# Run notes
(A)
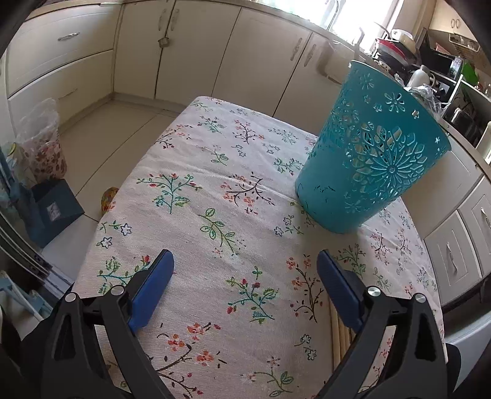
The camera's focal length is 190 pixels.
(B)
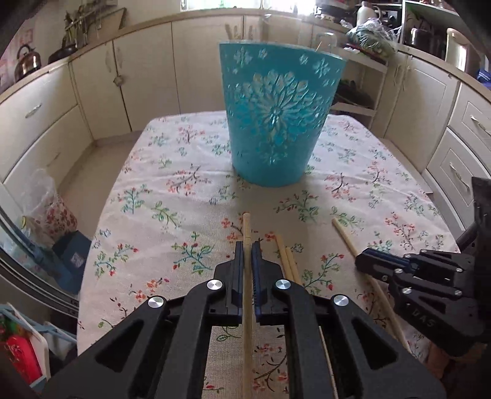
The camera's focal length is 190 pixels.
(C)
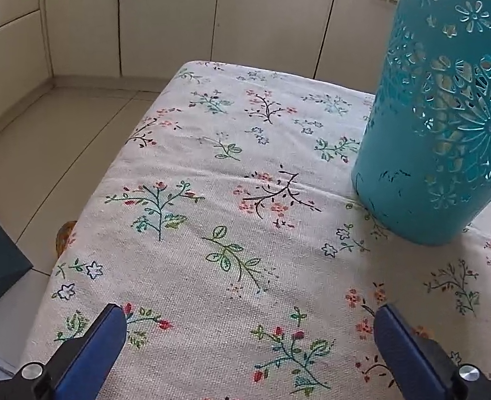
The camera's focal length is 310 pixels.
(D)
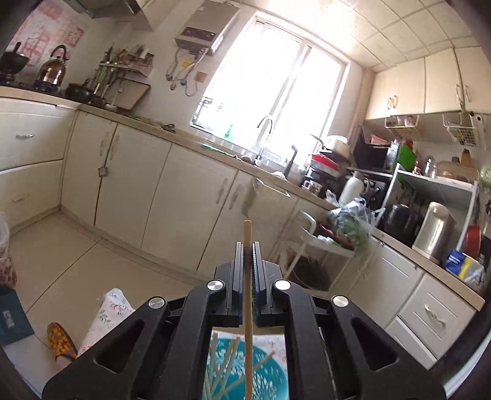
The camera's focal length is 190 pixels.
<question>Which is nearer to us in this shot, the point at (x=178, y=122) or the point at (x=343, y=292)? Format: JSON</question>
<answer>{"result": "point at (x=343, y=292)"}</answer>
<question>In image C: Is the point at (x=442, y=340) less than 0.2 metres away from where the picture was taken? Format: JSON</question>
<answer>{"result": true}</answer>
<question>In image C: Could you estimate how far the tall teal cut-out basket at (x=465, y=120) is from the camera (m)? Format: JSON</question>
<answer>{"result_m": 0.122}</answer>
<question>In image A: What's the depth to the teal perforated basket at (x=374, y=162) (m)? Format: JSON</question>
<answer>{"result_m": 0.126}</answer>
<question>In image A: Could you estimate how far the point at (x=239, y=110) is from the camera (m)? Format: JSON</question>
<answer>{"result_m": 0.306}</answer>
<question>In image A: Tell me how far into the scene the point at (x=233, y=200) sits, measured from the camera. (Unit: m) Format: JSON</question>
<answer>{"result_m": 0.176}</answer>
